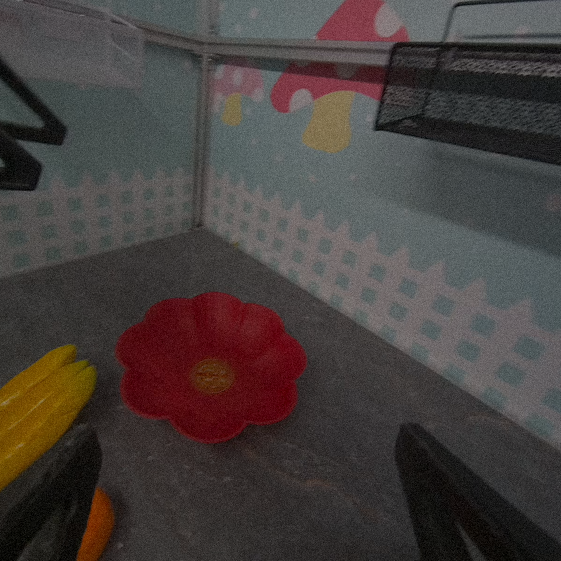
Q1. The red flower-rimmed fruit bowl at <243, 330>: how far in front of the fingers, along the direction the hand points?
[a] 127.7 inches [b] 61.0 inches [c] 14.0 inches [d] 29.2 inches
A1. c

